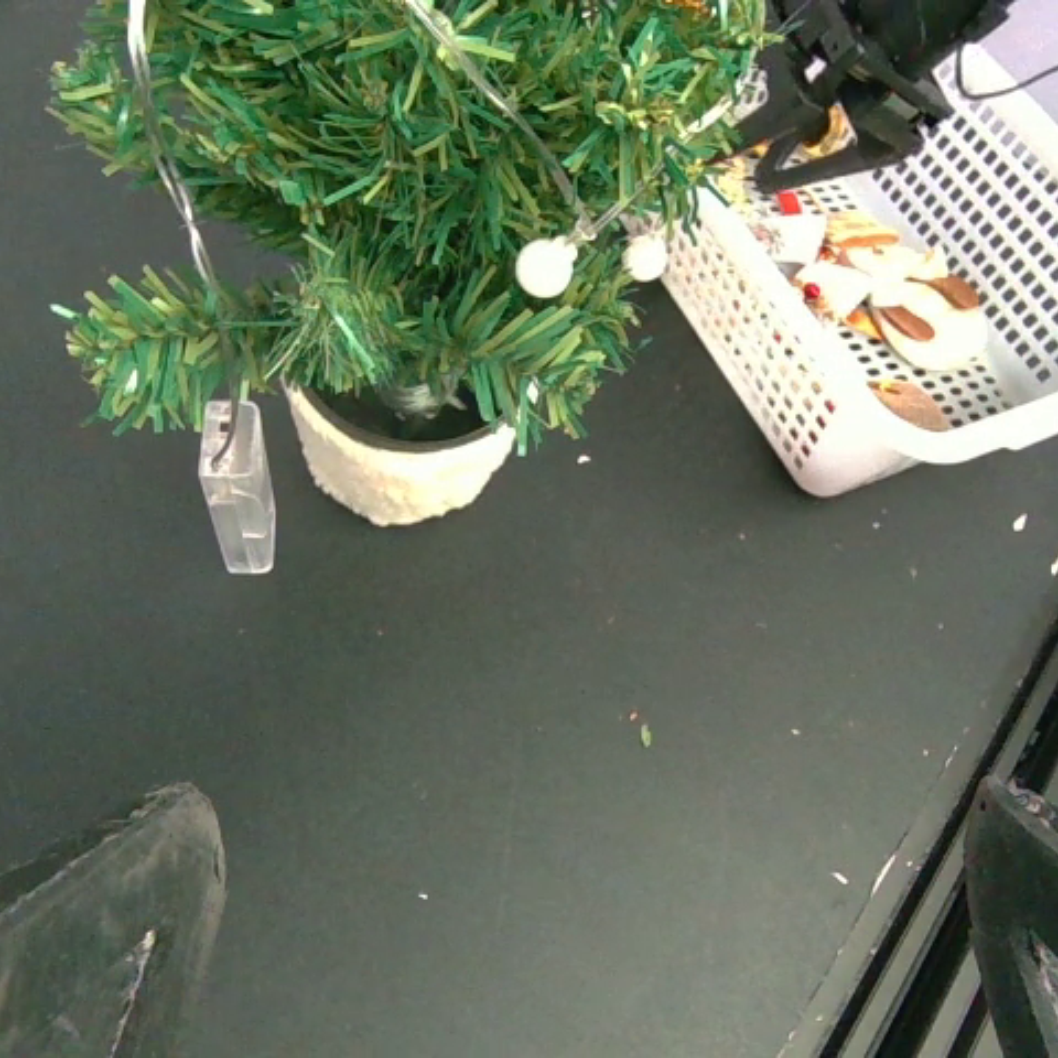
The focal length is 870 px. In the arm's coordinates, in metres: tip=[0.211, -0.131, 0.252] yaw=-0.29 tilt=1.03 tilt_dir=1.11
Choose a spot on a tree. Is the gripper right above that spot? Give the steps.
Tree: at (322, 126)
Where the gripper would land: (417, 994)
Error right in the picture ≈ -0.058 m
Error up in the picture ≈ 0.161 m
Picture right, in the arm's axes = (cos(yaw), sin(yaw)) = (cos(-0.29), sin(-0.29)) = (0.958, -0.286)
Picture up, in the arm's axes = (-sin(yaw), cos(yaw)) = (0.286, 0.958)
Move = error right × picture right + error up × picture up = -0.058 × (0.958, -0.286) + 0.161 × (0.286, 0.958) = (-0.010, 0.171) m
Goal = tip + move = (0.211, -0.131) + (-0.010, 0.171) = (0.201, 0.040) m
Distance to move = √((-0.010)² + 0.171²) = 0.171 m
Lined up (within 0.02 m)? 0.171 ≥ 0.02, so no
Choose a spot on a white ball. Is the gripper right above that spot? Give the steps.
White ball: at (549, 258)
Where the gripper would land: (417, 994)
Error right in the picture ≈ 0.001 m
Error up in the picture ≈ 0.161 m
Picture right, in the arm's axes = (cos(yaw), sin(yaw)) = (cos(-0.29), sin(-0.29)) = (0.958, -0.286)
Picture up, in the arm's axes = (-sin(yaw), cos(yaw)) = (0.286, 0.958)
Move = error right × picture right + error up × picture up = 0.001 × (0.958, -0.286) + 0.161 × (0.286, 0.958) = (0.047, 0.154) m
Goal = tip + move = (0.211, -0.131) + (0.047, 0.154) = (0.258, 0.023) m
Distance to move = √(0.047² + 0.154²) = 0.161 m
Lined up (within 0.02 m)? 0.161 ≥ 0.02, so no
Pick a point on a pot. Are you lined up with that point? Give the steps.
Pot: at (397, 483)
Where the gripper would land: (417, 994)
Error right in the picture ≈ -0.032 m
Error up in the picture ≈ 0.177 m
Picture right, in the arm's axes = (cos(yaw), sin(yaw)) = (cos(-0.29), sin(-0.29)) = (0.958, -0.286)
Picture up, in the arm's axes = (-sin(yaw), cos(yaw)) = (0.286, 0.958)
Move = error right × picture right + error up × picture up = -0.032 × (0.958, -0.286) + 0.177 × (0.286, 0.958) = (0.020, 0.179) m
Goal = tip + move = (0.211, -0.131) + (0.020, 0.179) = (0.231, 0.048) m
Distance to move = √(0.020² + 0.179²) = 0.180 m
Lined up (within 0.02 m)? 0.180 ≥ 0.02, so no
